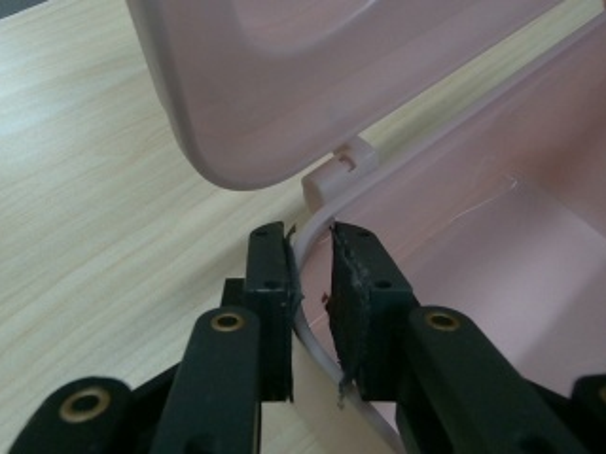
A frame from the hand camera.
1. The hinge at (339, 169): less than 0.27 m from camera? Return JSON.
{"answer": true}
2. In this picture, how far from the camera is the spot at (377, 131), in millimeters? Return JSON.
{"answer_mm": 284}
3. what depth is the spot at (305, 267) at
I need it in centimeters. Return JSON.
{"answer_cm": 10.8}
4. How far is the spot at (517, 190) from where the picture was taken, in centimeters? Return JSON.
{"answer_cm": 25.7}
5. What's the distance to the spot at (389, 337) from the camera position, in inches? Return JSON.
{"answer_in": 3.0}
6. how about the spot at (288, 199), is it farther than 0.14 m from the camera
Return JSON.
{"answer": true}
